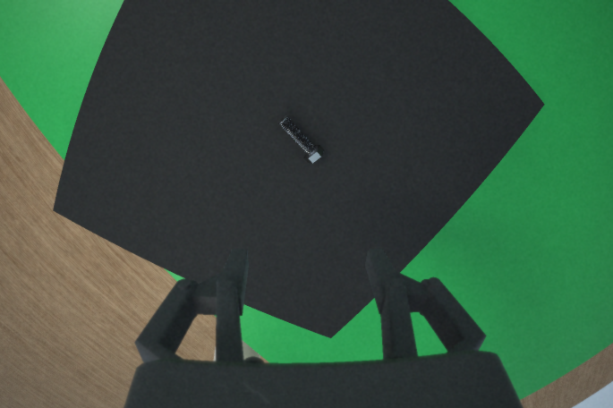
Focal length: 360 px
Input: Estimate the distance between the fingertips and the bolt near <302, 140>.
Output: 160 mm.
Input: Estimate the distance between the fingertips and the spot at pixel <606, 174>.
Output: 433 mm.
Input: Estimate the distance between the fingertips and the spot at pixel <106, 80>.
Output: 240 mm.
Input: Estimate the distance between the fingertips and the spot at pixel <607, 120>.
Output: 403 mm.
